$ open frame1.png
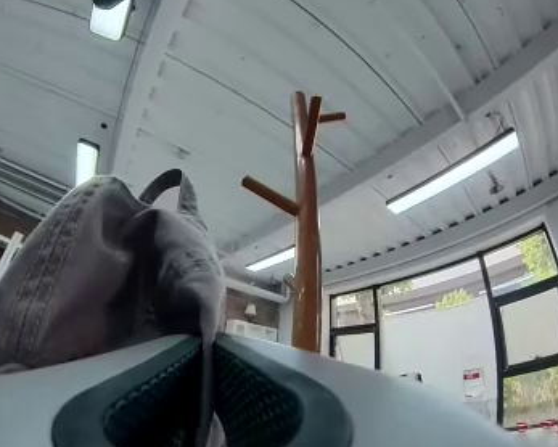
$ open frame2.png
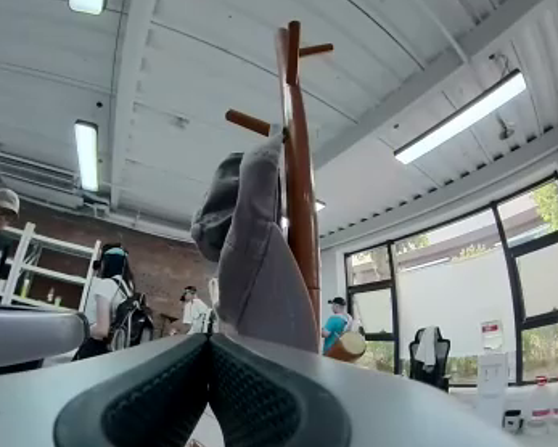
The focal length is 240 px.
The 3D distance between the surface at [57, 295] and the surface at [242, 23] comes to 3.6 m.
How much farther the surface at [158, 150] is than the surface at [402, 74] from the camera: 0.6 m.
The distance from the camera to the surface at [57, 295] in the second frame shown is 2.3 m.
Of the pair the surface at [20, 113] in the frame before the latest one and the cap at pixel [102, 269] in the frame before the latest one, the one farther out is the surface at [20, 113] in the frame before the latest one.
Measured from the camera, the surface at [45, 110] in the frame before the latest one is 1.5 m away.
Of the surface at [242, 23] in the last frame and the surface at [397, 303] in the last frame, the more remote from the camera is the surface at [397, 303] in the last frame.
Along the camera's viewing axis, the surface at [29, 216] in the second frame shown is 2.4 m out.
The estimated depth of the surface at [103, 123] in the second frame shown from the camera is 1.9 m.
